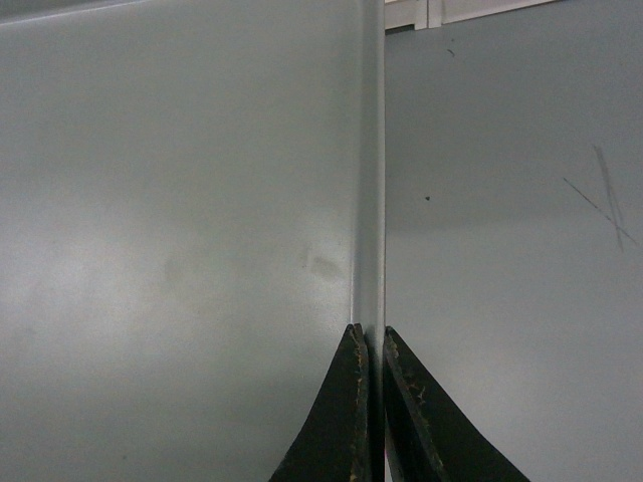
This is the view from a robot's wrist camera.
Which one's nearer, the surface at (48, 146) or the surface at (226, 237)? the surface at (226, 237)
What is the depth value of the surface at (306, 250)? 11.7 centimeters
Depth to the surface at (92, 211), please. 13.8 centimeters
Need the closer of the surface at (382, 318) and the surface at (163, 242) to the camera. the surface at (382, 318)
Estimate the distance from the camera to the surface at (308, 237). 11.9 centimeters
